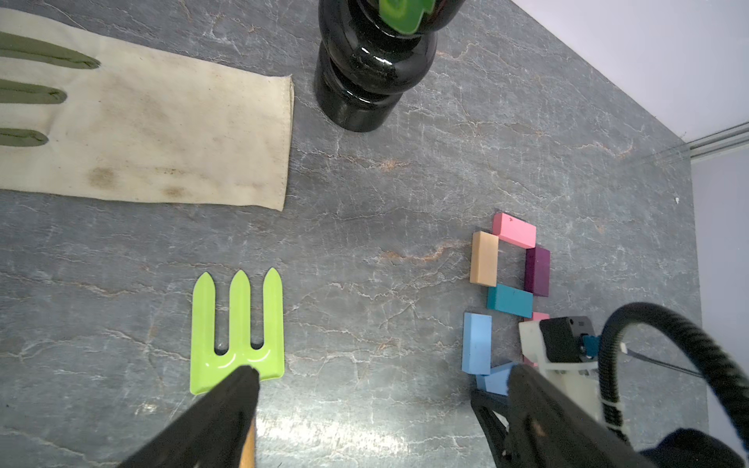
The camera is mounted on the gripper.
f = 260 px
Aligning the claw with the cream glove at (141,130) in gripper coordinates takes 193 millimeters to the left and 60 millimeters up.
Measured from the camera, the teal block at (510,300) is 322 millimeters away.
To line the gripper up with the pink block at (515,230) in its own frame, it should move 181 millimeters to the right and 67 millimeters down.
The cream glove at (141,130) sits 261 millimeters from the gripper's fingertips.
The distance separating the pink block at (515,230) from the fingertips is 310 millimeters.
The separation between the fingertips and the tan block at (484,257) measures 258 millimeters.
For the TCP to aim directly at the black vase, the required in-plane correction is 3 millimeters to the left and 101 millimeters up.
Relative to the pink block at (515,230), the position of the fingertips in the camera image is lower.
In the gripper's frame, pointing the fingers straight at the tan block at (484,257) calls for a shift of 130 millimeters to the right and 83 millimeters down.
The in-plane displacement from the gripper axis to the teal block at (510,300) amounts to 164 millimeters to the right and 129 millimeters down.
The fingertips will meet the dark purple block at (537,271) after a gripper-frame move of 212 millimeters to the right, 113 millimeters down and 223 millimeters forward.
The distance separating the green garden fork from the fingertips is 176 millimeters.
